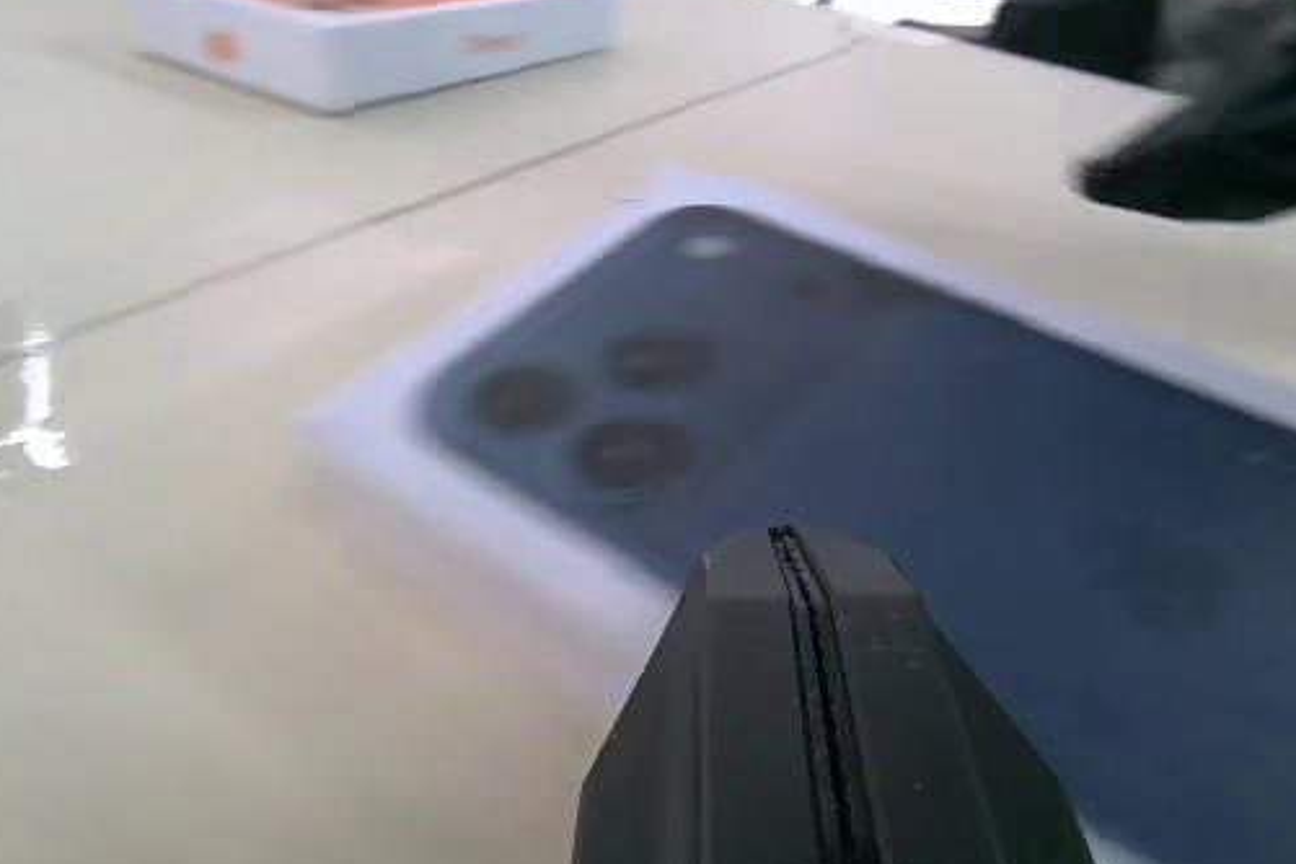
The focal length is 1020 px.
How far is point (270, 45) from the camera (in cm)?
34.5
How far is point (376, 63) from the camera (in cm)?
36.7
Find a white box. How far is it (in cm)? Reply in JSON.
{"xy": [332, 32], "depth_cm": 34.7}
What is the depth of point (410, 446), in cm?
14.1
